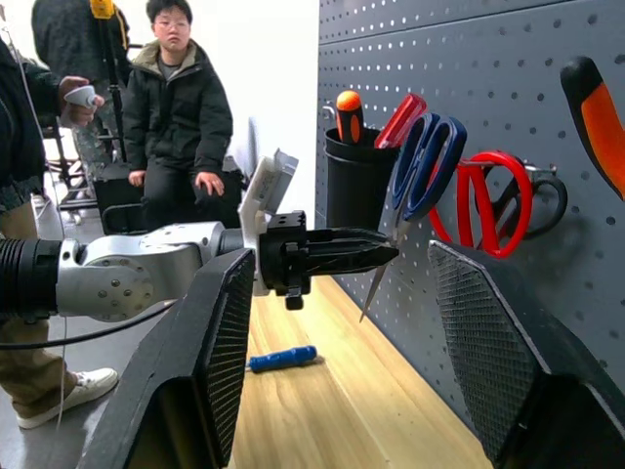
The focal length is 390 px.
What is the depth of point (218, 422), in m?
0.07
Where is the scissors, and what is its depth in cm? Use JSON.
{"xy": [420, 183], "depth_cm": 25.9}
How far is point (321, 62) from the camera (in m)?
0.65
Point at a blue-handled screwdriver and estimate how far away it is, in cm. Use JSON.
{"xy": [296, 357], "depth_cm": 49.4}
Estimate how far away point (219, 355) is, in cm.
6.8
